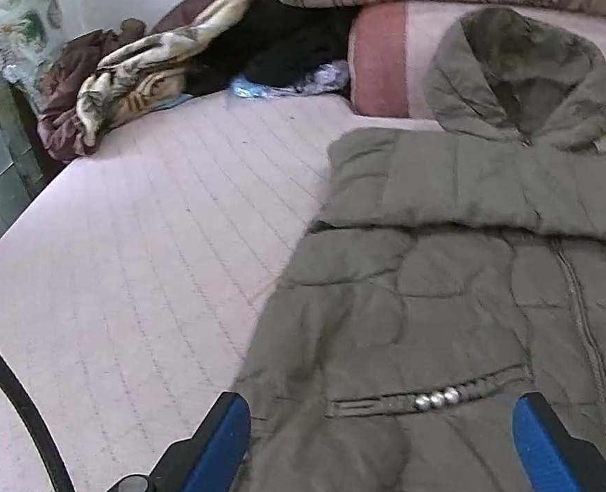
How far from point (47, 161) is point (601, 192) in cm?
123.7

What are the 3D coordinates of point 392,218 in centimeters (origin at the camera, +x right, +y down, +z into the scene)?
(8.1, -2.5, 38.5)

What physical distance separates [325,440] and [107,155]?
0.682 metres

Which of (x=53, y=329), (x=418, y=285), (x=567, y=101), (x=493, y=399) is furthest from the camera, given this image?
(x=567, y=101)

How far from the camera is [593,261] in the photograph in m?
0.327

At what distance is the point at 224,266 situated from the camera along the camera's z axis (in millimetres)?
433

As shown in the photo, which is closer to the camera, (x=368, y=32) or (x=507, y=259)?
(x=507, y=259)

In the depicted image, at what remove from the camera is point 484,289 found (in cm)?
31.9

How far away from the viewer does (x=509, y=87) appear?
561mm

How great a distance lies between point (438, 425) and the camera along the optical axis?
0.234 meters

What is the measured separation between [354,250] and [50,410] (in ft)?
1.027

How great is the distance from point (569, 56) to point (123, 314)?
69.9 cm

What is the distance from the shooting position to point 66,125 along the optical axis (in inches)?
28.21

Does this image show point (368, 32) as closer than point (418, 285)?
No

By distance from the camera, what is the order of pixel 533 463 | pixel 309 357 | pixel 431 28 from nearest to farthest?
pixel 533 463
pixel 309 357
pixel 431 28

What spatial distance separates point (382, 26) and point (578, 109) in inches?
14.92

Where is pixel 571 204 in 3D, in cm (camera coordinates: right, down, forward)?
(26.7, -4.8, 36.8)

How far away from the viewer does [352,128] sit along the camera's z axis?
2.234 feet

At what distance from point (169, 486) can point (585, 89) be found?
0.651 metres

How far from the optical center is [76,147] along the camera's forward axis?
2.347ft

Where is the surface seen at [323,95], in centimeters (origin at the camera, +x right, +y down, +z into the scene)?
(3.1, -28.6, 77.8)

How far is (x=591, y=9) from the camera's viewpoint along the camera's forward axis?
0.575 m

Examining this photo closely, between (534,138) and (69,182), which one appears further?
(69,182)
